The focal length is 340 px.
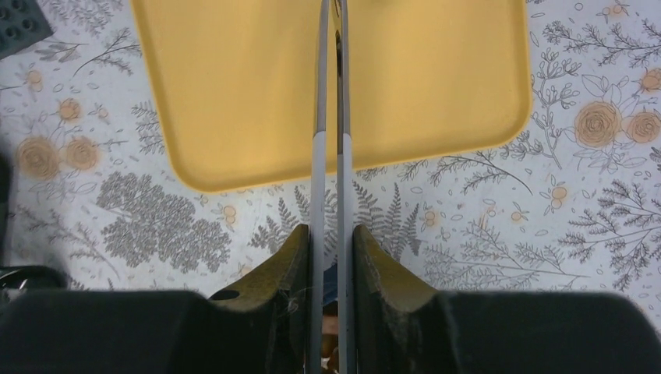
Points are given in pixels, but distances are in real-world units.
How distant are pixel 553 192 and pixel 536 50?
124 millimetres

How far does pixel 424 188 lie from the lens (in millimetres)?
301

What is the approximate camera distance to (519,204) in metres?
0.303

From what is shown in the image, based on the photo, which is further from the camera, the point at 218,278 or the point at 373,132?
the point at 218,278

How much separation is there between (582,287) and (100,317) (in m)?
0.391

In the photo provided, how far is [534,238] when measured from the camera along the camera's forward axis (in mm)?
308

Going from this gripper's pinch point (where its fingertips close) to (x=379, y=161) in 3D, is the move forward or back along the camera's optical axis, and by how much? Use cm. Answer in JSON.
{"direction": "forward", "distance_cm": 14.5}

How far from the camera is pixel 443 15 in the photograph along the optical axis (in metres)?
0.274

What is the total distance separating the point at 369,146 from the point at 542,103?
15.4cm

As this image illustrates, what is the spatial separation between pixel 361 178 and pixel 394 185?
0.031m

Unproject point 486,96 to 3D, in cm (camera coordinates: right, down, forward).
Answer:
(13.0, -8.0, 28.4)

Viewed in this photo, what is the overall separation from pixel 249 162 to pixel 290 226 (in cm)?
6.8

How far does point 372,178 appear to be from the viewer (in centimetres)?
30.0

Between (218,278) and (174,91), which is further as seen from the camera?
(218,278)

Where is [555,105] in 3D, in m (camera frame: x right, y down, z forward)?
(0.191, -0.073, 0.287)

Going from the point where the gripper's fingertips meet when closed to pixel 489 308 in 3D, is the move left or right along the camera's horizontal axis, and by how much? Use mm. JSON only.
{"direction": "right", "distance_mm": 16}

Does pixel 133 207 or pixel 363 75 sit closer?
pixel 363 75

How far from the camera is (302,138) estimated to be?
0.293m

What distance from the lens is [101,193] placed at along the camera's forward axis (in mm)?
307

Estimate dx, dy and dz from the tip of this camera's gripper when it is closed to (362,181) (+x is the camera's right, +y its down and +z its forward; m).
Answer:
(0.027, -0.026, 0.152)

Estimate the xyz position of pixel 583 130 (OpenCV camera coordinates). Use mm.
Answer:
(217, -53, 290)

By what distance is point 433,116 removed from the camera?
288mm

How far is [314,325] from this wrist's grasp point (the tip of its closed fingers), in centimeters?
4.2

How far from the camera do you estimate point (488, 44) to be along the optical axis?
0.277 metres

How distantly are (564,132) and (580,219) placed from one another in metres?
0.082
